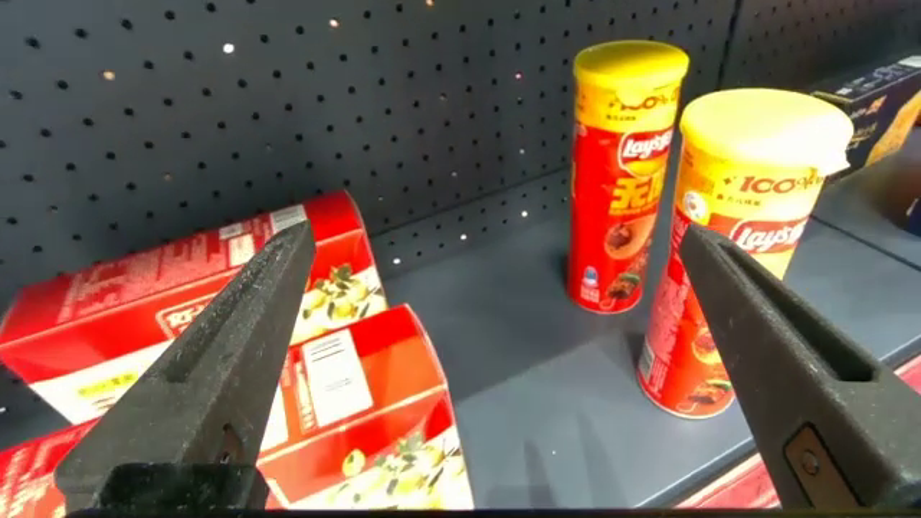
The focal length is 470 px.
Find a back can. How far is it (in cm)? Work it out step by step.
Position in the image: (619, 171)
Endpoints: (571, 175), (663, 178)
Apparent size = sqrt((663 - 571)^2 + (178 - 175)^2) = 92 px
Actual size: about 6.4 cm
Distance = focal length * actual size / apparent size = 470 * 6.4 / 92 = 32.7 cm
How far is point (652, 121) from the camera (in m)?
0.30
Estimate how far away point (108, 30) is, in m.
0.30
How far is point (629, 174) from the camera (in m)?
0.32
